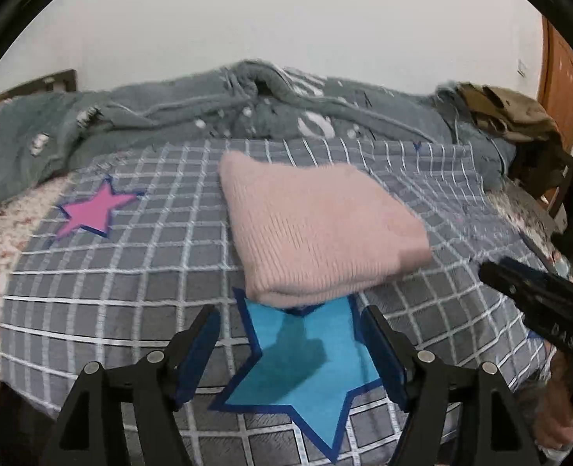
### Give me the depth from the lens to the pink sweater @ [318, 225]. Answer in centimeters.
21.9cm.

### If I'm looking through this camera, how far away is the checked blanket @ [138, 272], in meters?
0.210m.

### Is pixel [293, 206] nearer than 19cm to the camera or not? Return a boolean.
False

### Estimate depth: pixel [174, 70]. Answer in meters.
0.708m.

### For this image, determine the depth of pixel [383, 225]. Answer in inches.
9.1in.

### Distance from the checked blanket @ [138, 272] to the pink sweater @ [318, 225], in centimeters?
18.6cm.

